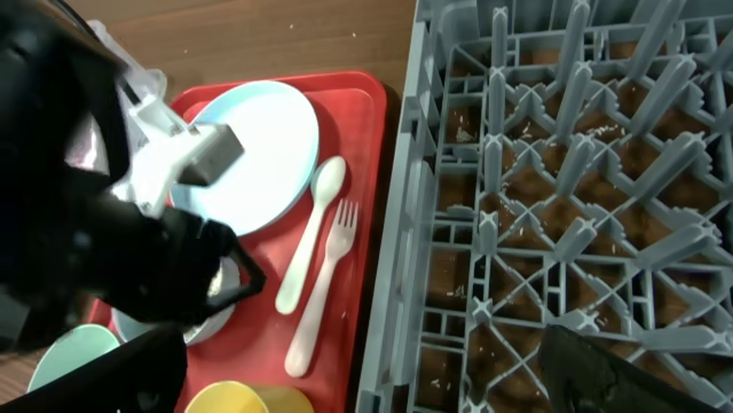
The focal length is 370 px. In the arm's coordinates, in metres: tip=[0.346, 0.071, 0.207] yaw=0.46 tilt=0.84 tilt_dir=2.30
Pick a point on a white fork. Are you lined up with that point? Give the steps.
White fork: at (339, 241)
Going straight down, the gripper lands at: (441, 348)
Offset right in the image ≈ -0.086 m
Offset up in the image ≈ 0.090 m
Image right, in the arm's axes = (cos(yaw), sin(yaw)) = (cos(0.46), sin(0.46)) = (0.896, 0.444)
Image up, in the arm's axes = (-sin(yaw), cos(yaw)) = (-0.444, 0.896)
Move = offset right · image right + offset up · image up = -0.086 · (0.896, 0.444) + 0.090 · (-0.444, 0.896) = (-0.117, 0.042) m
New position = tip + move = (0.346, 0.071) + (-0.117, 0.042) = (0.229, 0.113) m
Length of the move = √((-0.117)² + 0.042²) = 0.124 m
Lined up (within 0.02 m)? 0.124 ≥ 0.02, so no
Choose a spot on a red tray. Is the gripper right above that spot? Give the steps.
Red tray: at (241, 356)
Going straight down, the gripper lands at: (441, 348)
Offset right in the image ≈ -0.180 m
Offset up in the image ≈ -0.007 m
Image right, in the arm's axes = (cos(yaw), sin(yaw)) = (cos(0.46), sin(0.46)) = (0.896, 0.444)
Image up, in the arm's axes = (-sin(yaw), cos(yaw)) = (-0.444, 0.896)
Move = offset right · image right + offset up · image up = -0.180 · (0.896, 0.444) + (-0.007) · (-0.444, 0.896) = (-0.158, -0.086) m
New position = tip + move = (0.346, 0.071) + (-0.158, -0.086) = (0.188, -0.015) m
Length of the move = √((-0.158)² + (-0.086)²) = 0.180 m
Lined up (within 0.02 m)? 0.180 ≥ 0.02, so no
